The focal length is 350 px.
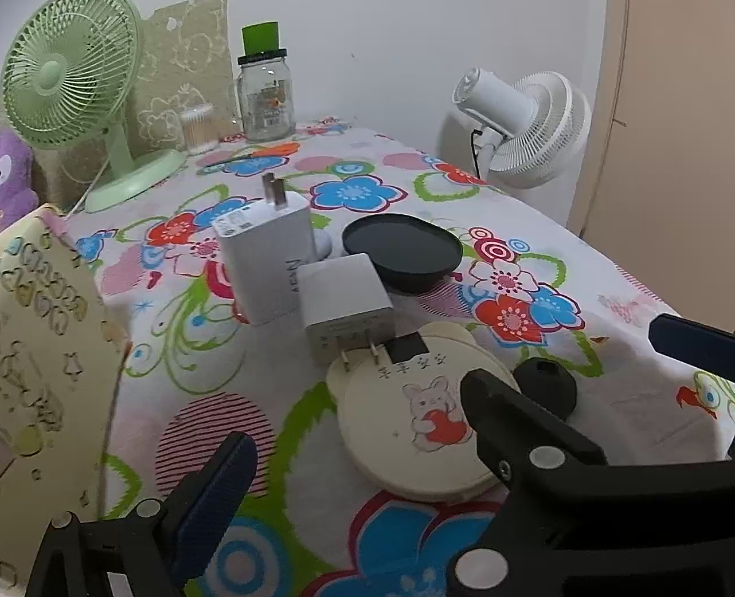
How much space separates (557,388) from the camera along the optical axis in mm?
135

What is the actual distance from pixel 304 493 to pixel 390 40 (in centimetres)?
76.0

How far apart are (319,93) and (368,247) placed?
54.7cm

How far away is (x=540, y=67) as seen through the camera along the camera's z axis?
0.736 m

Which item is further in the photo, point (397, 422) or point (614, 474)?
point (397, 422)

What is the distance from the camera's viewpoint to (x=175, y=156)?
1.463ft

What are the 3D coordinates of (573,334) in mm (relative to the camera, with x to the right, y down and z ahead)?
(109, 17, 164)

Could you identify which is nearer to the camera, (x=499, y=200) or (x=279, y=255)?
(x=279, y=255)

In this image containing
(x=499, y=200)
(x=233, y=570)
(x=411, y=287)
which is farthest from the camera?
(x=499, y=200)

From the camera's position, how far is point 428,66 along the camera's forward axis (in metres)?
0.645

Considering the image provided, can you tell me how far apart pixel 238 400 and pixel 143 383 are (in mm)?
61

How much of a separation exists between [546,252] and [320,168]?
24.4 cm

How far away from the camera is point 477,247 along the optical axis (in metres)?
0.228

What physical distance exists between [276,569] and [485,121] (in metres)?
0.744

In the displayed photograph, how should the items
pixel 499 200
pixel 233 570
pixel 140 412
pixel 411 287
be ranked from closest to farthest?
1. pixel 233 570
2. pixel 140 412
3. pixel 411 287
4. pixel 499 200

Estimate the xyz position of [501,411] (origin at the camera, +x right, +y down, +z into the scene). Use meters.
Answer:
(0.034, 0.028, 0.080)

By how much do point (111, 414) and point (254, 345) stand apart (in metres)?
0.089

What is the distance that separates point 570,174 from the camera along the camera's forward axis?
1.026 meters

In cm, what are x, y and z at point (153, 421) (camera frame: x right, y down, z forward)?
(-10.3, 5.5, 13.8)

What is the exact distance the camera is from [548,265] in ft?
0.695

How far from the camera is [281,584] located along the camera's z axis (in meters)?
0.086

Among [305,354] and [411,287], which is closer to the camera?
[305,354]

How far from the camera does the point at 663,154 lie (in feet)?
2.269
